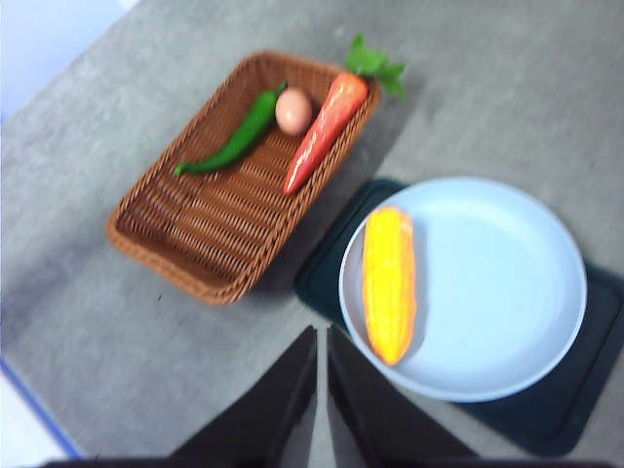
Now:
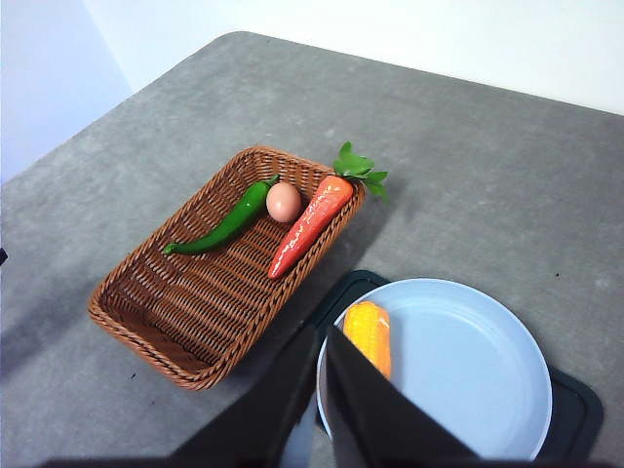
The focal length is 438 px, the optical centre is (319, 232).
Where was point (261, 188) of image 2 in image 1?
[269, 98]
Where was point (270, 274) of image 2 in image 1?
[286, 188]
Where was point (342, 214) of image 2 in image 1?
[357, 117]
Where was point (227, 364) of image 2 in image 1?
[249, 278]
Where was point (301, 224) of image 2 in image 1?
[314, 133]
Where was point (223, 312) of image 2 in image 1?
[241, 230]
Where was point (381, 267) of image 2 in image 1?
[402, 173]
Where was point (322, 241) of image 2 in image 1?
[337, 148]
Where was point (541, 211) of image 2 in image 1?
[576, 98]
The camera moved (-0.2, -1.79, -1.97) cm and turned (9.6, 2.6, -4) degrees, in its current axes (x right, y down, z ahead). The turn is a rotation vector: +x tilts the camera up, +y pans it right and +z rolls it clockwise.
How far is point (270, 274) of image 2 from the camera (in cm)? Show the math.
Same point in image 1: (286, 188)
Lens distortion: small
With the camera's turn undone = (286, 188) rotated by (-9.6, -2.6, 4) degrees = (267, 259)
Parallax in y = 259 - 274 = -15 px
Pixels from centre = 259 - 232 = 27 px
Depth = (focal length * move down - pixels from centre * move ahead) / parallax = (438 * (-1.79) - 27 * (-1.97)) / (-15) = (-784.02 - (-53.19)) / (-15) = -730.83 / (-15) = 48.7 cm
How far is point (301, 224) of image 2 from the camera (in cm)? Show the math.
Same point in image 1: (314, 133)
Lens distortion: small
With the camera's turn undone = (314, 133) rotated by (-9.6, -2.6, 4) degrees = (299, 207)
Parallax in y = 207 - 224 = -17 px
Pixels from centre = 207 - 232 = -25 px
Depth = (focal length * move down - pixels from centre * move ahead) / parallax = (438 * (-1.79) - (-25) * (-1.97)) / (-17) = (-784.02 - 49.25) / (-17) = -833.27 / (-17) = 49.0 cm
